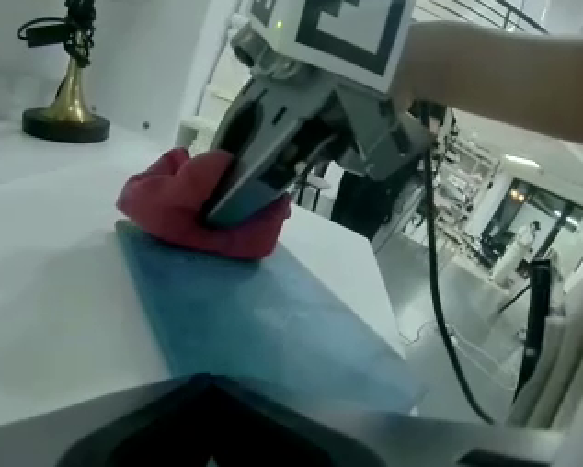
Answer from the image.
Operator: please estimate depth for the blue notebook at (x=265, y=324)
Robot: Its depth is about 16.7 cm.
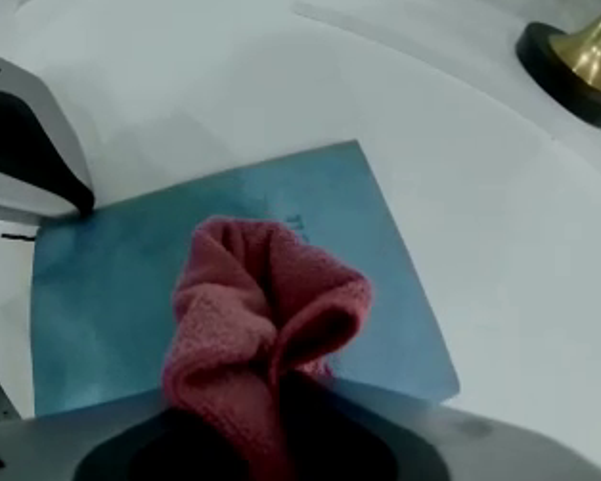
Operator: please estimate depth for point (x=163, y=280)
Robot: Its depth is about 13.7 cm.
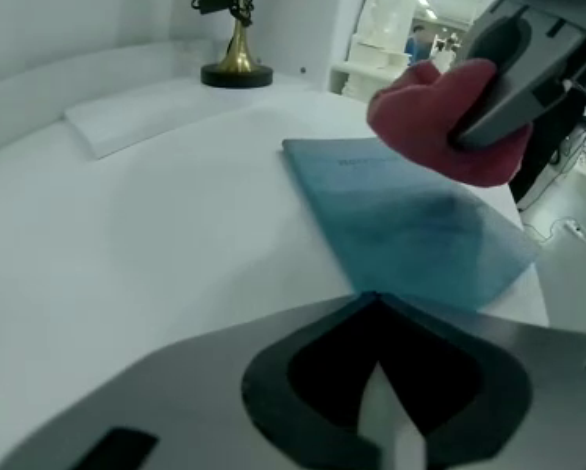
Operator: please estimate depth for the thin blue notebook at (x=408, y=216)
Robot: Its depth is about 15.5 cm.
